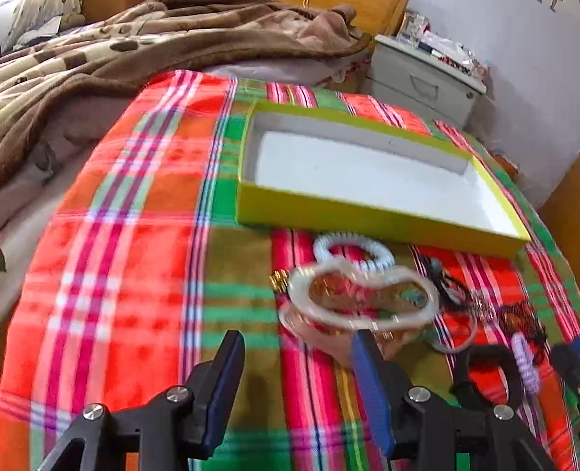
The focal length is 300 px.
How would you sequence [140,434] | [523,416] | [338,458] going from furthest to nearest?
[523,416] → [338,458] → [140,434]

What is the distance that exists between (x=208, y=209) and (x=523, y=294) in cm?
30.0

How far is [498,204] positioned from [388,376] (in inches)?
11.55

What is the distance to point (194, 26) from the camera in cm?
81.2

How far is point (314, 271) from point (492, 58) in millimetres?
1463

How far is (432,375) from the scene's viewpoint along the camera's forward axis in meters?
0.151

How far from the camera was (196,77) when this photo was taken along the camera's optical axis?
1.186 ft

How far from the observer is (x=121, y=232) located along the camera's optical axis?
17.6 cm

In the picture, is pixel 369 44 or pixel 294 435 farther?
pixel 369 44

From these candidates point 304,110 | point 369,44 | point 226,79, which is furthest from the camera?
point 369,44

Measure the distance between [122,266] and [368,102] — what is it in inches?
15.74

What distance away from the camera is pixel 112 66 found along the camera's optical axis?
39.3cm

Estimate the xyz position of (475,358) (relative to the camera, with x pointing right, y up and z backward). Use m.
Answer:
(0.121, -0.077, -0.152)

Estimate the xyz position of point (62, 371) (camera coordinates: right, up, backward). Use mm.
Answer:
(-121, -68, -108)

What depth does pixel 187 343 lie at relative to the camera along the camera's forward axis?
0.460 ft

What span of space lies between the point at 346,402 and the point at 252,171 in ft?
0.618

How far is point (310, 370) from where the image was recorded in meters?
0.145

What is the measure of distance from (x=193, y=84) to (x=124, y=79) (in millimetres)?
174

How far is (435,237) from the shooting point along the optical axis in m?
0.224

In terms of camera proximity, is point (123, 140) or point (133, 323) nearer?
point (133, 323)

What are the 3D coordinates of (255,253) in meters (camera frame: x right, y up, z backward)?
(-0.022, -0.011, -0.189)

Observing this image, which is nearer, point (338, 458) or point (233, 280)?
point (338, 458)

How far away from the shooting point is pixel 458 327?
0.591 ft
